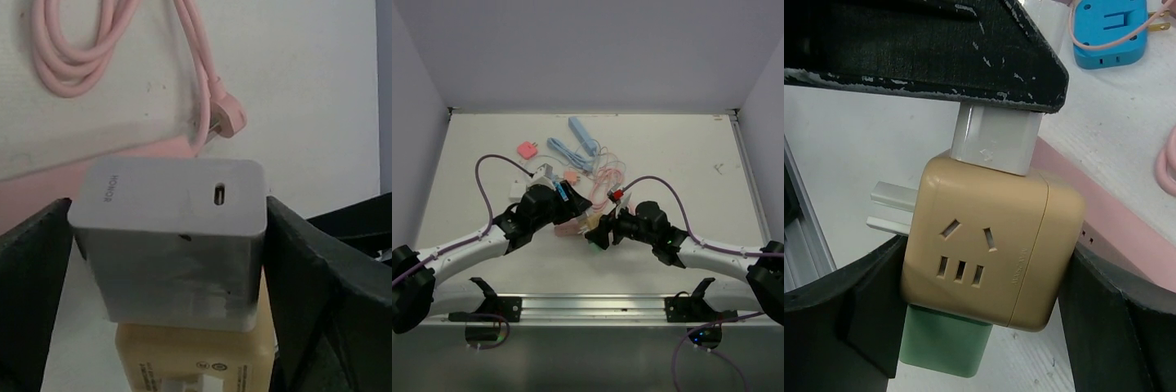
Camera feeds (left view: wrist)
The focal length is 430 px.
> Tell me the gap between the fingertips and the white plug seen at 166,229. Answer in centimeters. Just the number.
3.5
